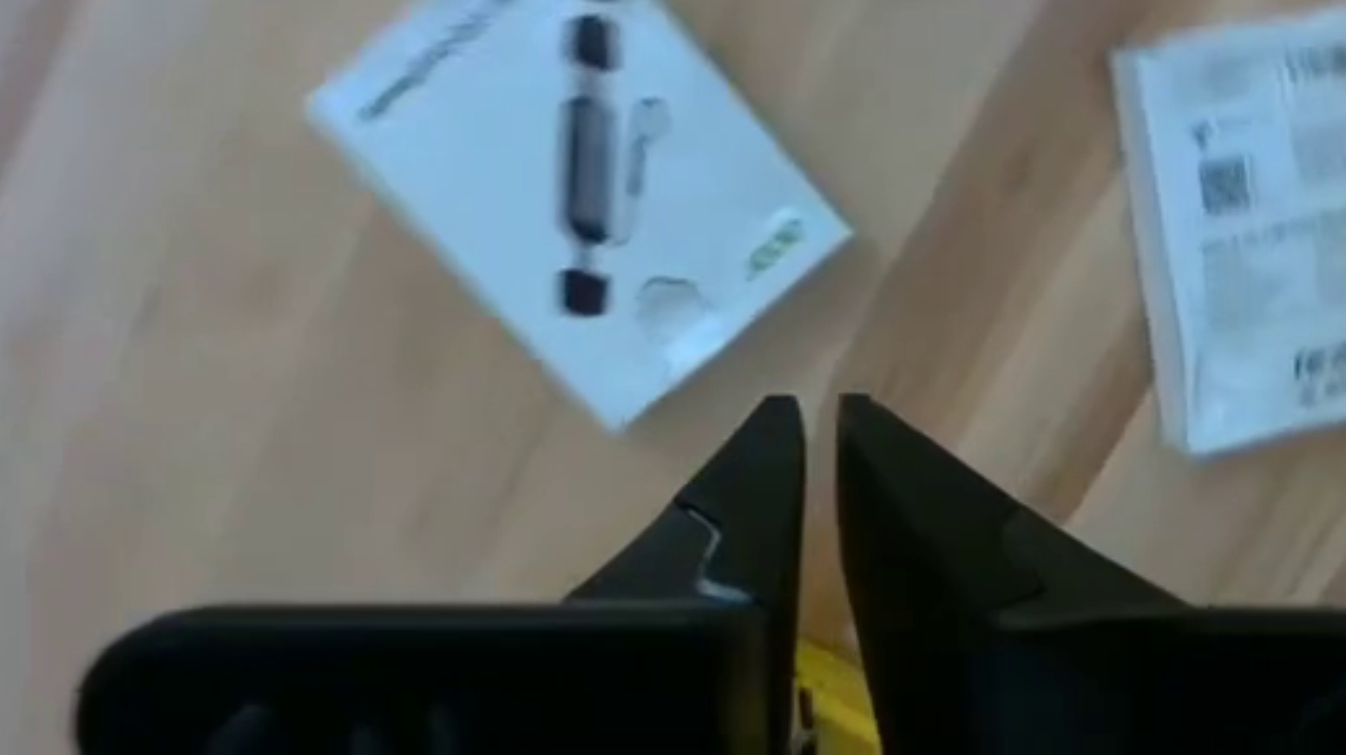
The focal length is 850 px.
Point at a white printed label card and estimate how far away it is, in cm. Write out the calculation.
Position in the image: (1292, 209)
Endpoints: (1271, 18), (1329, 425)
Span in the image = sqrt((1329 - 1271)^2 + (425 - 18)^2) = 411 px
Physical span ≈ 11.8 cm
Depth = focal length * physical span / span in the image = 850 * 11.8 / 411 = 24.4 cm
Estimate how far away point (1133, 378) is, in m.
0.254
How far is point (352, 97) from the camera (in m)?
0.212
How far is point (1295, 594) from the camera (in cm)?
27.0
